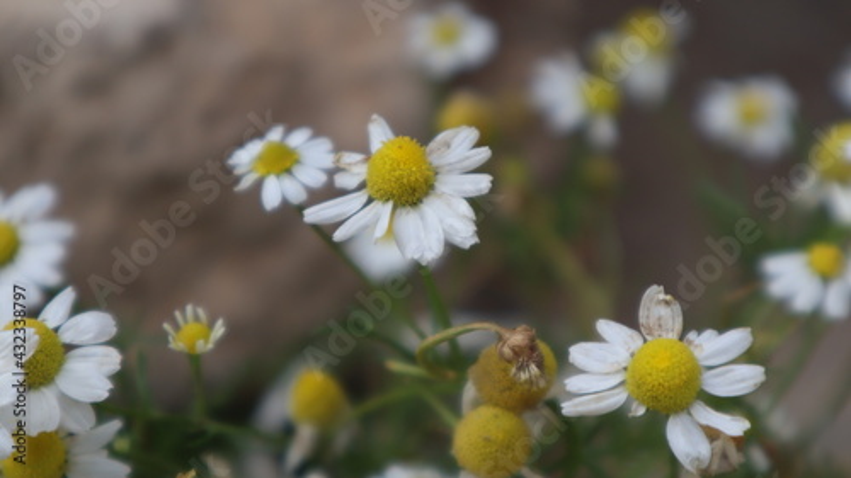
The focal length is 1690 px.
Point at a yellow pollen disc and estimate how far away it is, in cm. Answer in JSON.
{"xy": [506, 383], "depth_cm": 17.7}
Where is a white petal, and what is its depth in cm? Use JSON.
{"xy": [734, 380], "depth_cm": 17.3}
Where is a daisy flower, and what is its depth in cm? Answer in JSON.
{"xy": [664, 375], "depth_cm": 17.1}
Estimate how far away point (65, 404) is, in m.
0.174
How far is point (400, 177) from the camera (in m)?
0.180
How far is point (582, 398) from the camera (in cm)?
17.1
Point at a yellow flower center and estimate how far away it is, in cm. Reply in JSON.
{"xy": [664, 376], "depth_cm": 17.1}
